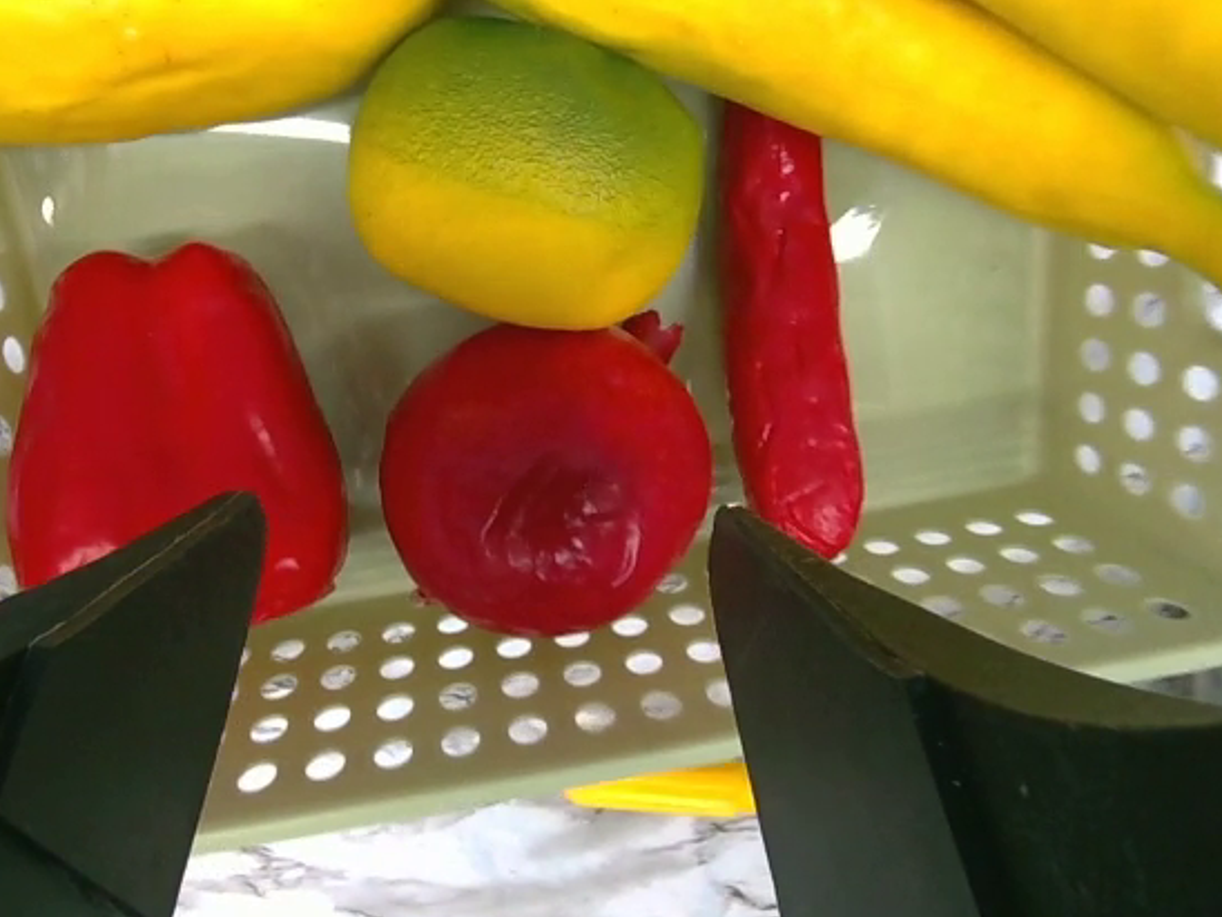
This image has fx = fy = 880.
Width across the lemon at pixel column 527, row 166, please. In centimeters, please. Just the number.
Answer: 6.9
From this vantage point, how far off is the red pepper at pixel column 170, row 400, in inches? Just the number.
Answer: 6.8
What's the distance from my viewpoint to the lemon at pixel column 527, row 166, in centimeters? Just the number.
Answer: 15.5
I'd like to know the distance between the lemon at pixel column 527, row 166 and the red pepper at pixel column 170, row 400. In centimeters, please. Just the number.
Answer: 8.4
